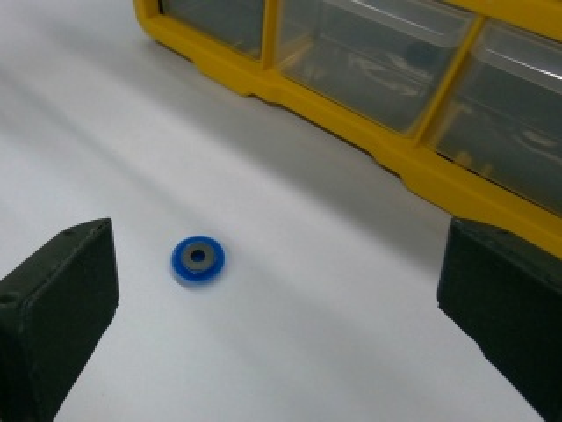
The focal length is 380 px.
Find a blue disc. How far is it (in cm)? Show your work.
Location: (197, 259)
Endpoints: (172, 260), (223, 260)
Apparent size = 223 - 172 = 51 px
Real size ≈ 2.7 cm
Depth = focal length * real size / apparent size = 380 * 2.7 / 51 = 20.1 cm
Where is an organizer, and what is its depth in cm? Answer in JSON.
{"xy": [529, 129], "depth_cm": 19.4}
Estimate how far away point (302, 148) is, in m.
0.267
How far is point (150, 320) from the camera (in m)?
0.192
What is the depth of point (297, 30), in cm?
24.9
